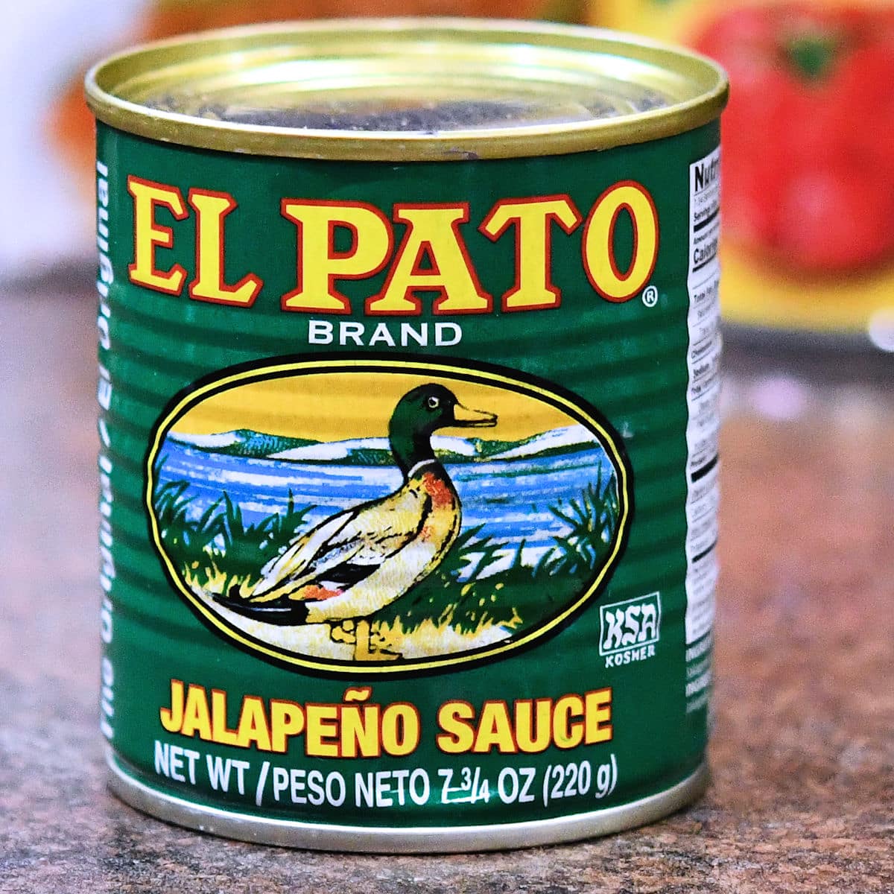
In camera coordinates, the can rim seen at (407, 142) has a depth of 28 centimeters.
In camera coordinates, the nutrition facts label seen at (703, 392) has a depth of 31 centimeters.
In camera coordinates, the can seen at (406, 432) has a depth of 29 centimeters.
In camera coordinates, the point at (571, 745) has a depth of 31 centimeters.
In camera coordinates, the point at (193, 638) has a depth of 31 centimeters.
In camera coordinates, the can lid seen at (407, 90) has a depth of 33 centimeters.
